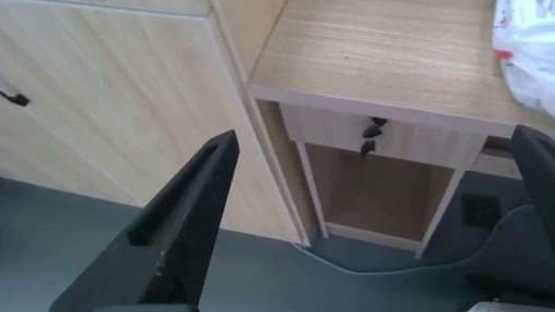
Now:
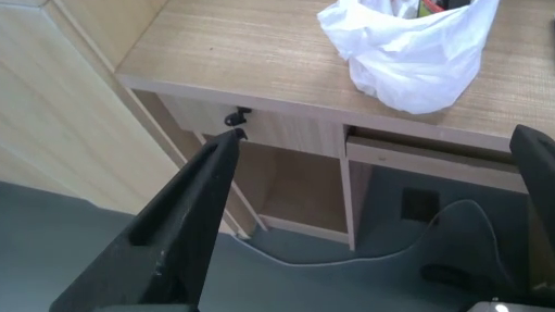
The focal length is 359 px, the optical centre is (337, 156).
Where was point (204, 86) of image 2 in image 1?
[350, 97]
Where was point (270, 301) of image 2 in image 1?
[338, 311]
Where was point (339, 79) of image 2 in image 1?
[492, 91]
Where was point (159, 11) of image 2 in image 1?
[278, 17]
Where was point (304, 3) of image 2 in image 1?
[431, 10]
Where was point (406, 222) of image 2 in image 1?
[470, 228]
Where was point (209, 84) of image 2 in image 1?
[354, 95]
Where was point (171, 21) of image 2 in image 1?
[293, 27]
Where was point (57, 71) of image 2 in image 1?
[186, 81]
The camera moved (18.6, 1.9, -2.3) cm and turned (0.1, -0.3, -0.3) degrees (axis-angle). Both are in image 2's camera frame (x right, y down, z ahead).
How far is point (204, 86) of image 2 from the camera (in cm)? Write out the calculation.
In image 1: (350, 97)
Lens distortion: small
Without the rotation = (350, 97) rotated by (-0.1, 0.3, 0.3) degrees = (352, 98)
Shift in x = 352 − 204 = 148 px
Pixels from centre = 352 − 337 = 15 px
Depth = (focal length × move right − pixels from centre × move ahead) ÷ shift = (359 × 18.6 − 15 × (-2.3)) ÷ 148 = (6677.4 − (-34.5)) ÷ 148 = 6711.9 ÷ 148 = 45.4 cm
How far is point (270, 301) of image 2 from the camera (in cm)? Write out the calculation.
In image 1: (338, 311)
Lens distortion: small
Without the rotation = (338, 311) rotated by (-0.1, 0.3, 0.3) degrees = (339, 312)
Shift in x = 339 − 270 = 69 px
Pixels from centre = 339 − 337 = 2 px
Depth = (focal length × move right − pixels from centre × move ahead) ÷ shift = (359 × 18.6 − 2 × (-2.3)) ÷ 69 = (6677.4 − (-4.6)) ÷ 69 = 6682 ÷ 69 = 96.8 cm
